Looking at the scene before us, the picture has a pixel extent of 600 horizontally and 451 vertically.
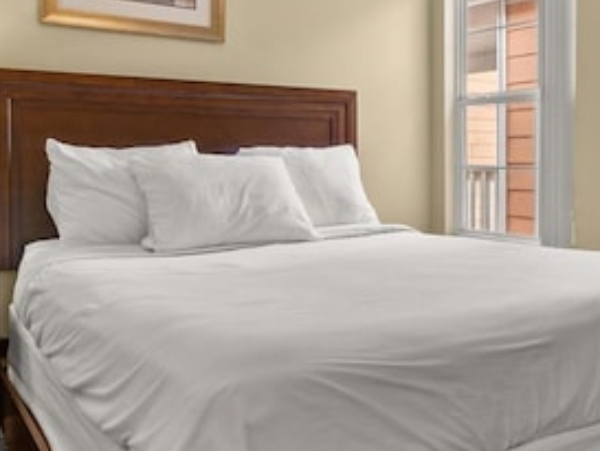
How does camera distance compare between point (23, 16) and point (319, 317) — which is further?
point (23, 16)

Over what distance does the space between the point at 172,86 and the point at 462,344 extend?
2.38 meters

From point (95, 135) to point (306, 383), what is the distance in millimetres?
2338

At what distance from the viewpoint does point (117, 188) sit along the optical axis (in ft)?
9.78

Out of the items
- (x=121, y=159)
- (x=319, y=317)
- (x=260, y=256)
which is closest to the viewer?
(x=319, y=317)

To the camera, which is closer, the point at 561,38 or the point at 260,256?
the point at 260,256

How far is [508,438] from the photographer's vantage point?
1.47 meters

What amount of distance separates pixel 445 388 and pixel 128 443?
60 cm

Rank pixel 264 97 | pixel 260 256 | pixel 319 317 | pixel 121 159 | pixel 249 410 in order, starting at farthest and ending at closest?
pixel 264 97, pixel 121 159, pixel 260 256, pixel 319 317, pixel 249 410

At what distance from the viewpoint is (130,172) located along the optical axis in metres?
3.02

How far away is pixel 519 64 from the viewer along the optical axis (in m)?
3.89

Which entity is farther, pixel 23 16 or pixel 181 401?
pixel 23 16

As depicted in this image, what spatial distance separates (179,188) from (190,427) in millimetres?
1718

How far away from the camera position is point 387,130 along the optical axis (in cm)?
425

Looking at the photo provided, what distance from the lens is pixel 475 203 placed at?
167 inches

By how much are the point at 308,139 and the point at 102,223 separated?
1.30m

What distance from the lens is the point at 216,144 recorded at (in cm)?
359

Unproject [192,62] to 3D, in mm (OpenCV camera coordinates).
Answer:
(-505, -779, 3613)

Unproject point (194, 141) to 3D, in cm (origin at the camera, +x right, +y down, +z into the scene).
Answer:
(-48, -39, 351)

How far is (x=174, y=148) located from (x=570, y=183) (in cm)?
189

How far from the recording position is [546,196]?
3713 millimetres

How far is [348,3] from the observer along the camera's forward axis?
4.05 meters

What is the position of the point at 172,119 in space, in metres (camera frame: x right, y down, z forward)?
(-0.57, -0.49, 3.48)
